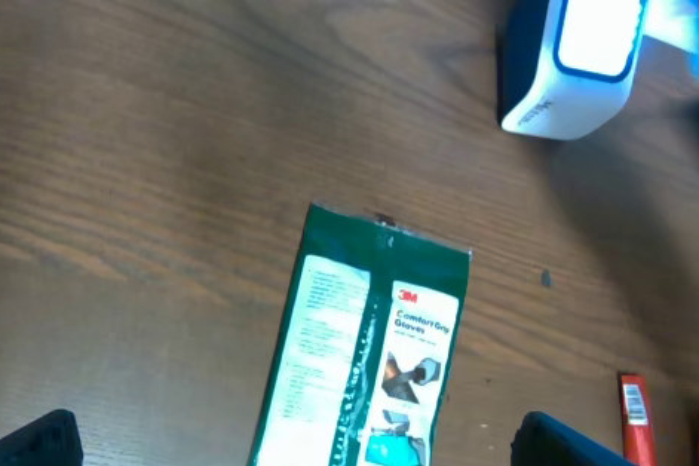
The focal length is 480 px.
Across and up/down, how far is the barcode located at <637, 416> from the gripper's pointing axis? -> 11.5 inches to the right, 8.7 inches down
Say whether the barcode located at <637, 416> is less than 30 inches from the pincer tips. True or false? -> true
